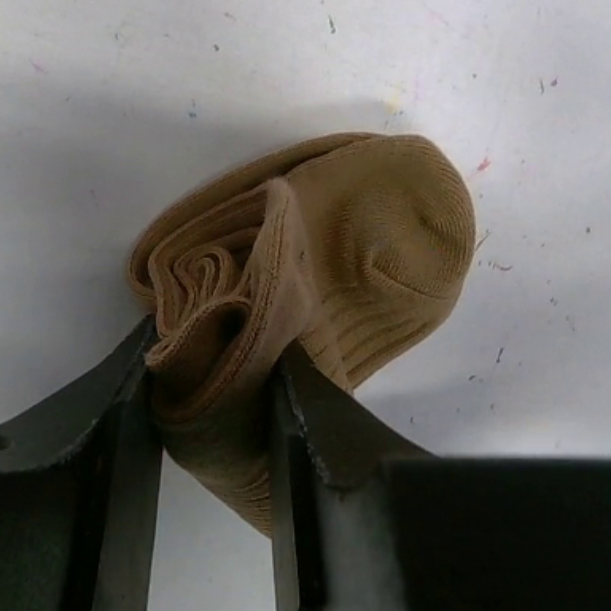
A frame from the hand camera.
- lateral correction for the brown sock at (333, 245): right
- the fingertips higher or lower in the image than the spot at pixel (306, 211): lower
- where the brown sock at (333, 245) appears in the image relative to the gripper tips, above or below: above
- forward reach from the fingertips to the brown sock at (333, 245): 0.027 m
